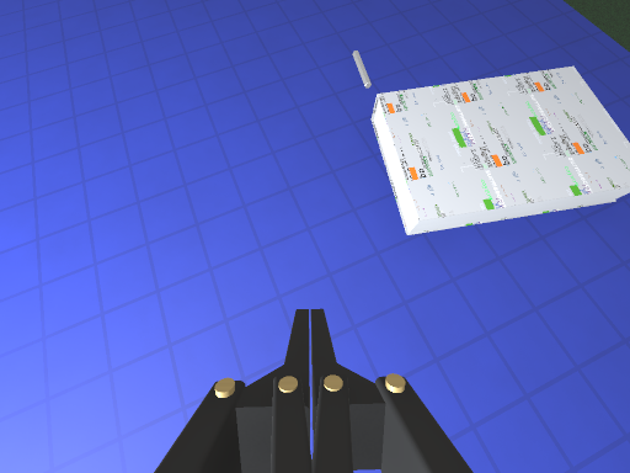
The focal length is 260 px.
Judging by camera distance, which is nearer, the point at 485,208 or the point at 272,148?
the point at 485,208

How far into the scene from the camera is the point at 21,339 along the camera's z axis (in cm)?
21.8

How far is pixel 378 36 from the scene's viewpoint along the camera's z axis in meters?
0.341

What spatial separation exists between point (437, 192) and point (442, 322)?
0.107 metres

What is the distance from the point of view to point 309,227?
24.8 cm

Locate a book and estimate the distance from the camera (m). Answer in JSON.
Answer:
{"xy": [498, 149], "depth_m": 0.234}

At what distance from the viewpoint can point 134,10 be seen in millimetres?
370

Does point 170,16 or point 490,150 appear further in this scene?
point 170,16

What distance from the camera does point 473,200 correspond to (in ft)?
0.711

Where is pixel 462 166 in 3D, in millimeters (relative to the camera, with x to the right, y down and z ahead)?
(128, -61, 228)

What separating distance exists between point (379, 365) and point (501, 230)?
0.166 meters

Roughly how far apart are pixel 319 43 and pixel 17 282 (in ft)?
1.349

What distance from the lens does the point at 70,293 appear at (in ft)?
0.757

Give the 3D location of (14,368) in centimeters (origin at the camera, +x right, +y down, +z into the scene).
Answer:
(-24.2, 10.6, 21.0)

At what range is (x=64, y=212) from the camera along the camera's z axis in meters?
0.259

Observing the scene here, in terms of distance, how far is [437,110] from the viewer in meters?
0.251

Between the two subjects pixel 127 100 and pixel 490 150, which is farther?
pixel 127 100

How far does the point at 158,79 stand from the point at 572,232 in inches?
18.76
